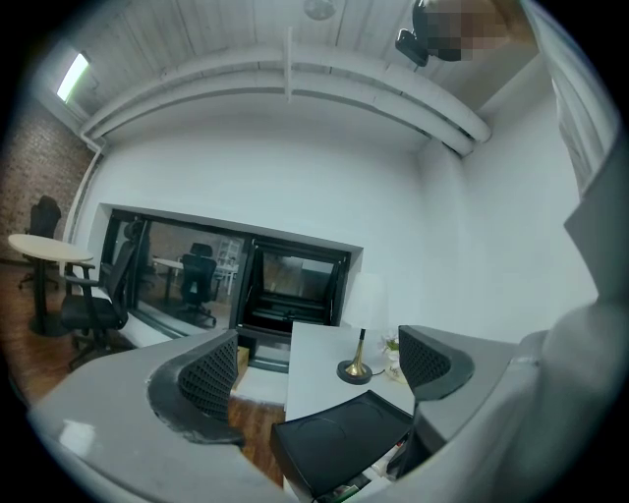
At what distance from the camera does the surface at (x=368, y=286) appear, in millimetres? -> ~440 mm
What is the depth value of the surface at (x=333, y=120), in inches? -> ~46.2 in
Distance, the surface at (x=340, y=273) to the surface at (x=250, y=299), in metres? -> ~0.892 m
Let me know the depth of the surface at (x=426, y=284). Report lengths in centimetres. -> ~103.2 cm
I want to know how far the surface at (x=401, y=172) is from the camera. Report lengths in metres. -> ~1.238 m
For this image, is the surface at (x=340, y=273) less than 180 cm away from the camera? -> yes
